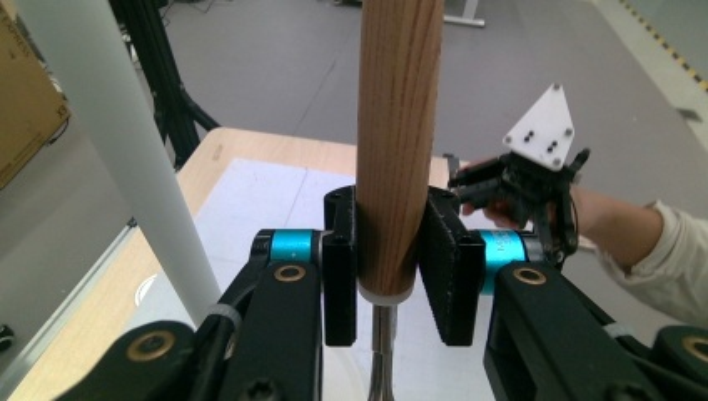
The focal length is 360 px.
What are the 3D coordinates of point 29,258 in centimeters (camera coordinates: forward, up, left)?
(112.6, -18.4, 101.5)

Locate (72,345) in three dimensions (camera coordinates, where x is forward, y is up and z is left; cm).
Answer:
(38.6, -15.7, 30.2)

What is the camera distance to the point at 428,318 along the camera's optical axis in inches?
16.73

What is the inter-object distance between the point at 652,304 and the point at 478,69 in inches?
76.67

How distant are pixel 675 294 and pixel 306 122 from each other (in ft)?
4.82

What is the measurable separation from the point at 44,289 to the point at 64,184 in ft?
1.51

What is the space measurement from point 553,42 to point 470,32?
1.916 ft

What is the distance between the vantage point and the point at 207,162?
597 mm

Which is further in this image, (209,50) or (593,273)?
(209,50)

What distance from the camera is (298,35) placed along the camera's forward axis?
7.614ft

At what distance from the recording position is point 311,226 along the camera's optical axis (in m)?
0.51

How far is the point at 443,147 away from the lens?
1.59 m

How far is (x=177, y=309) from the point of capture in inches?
16.29

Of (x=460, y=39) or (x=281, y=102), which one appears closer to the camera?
(x=281, y=102)

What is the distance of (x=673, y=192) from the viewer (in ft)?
4.92

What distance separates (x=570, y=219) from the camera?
1.072ft

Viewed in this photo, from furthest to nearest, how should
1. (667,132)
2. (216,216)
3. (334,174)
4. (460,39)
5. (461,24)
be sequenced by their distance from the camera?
(461,24) → (460,39) → (667,132) → (334,174) → (216,216)
